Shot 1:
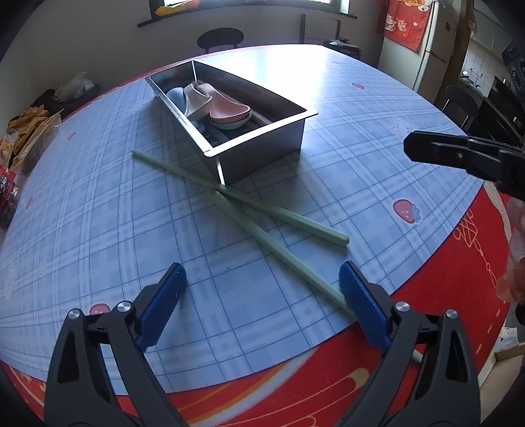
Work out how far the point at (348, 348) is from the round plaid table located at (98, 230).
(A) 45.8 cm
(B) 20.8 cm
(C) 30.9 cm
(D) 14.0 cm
B
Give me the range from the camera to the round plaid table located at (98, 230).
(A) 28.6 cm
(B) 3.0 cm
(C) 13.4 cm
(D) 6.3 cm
C
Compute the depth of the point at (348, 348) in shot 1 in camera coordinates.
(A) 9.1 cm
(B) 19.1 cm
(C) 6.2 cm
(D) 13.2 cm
A
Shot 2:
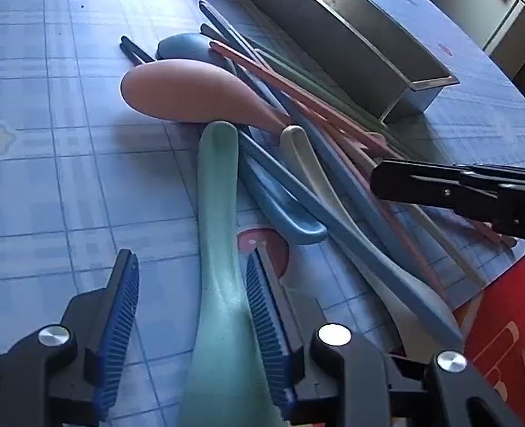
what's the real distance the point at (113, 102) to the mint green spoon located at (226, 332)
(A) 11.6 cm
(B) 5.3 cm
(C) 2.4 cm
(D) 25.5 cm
A
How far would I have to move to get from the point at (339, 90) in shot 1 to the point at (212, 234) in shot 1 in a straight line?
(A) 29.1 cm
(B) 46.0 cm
A
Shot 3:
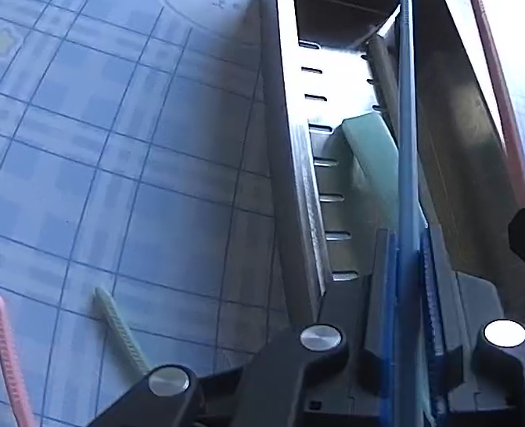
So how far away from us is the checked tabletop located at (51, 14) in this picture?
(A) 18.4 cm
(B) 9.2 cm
A
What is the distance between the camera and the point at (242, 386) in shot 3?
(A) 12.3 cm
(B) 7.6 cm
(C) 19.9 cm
B
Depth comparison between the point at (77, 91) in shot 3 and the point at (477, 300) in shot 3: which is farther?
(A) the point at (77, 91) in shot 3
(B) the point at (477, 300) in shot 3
A
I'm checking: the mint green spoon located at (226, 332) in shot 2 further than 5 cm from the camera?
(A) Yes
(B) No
A
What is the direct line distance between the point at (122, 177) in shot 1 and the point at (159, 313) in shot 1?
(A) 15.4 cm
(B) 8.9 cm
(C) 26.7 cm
A
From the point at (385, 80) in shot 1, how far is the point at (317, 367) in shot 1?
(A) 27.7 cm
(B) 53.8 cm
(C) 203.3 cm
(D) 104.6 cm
B
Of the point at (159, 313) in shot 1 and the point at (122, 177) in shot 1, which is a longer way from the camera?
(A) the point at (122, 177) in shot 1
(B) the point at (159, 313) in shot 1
A
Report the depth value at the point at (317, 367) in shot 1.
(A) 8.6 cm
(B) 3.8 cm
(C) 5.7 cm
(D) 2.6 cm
A
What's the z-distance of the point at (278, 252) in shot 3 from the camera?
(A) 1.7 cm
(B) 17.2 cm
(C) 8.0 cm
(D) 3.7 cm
B
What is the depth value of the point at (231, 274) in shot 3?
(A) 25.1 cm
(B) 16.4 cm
B
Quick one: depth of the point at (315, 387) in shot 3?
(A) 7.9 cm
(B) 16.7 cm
A
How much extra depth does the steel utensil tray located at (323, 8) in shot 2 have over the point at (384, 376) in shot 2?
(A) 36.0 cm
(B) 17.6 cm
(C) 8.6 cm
B
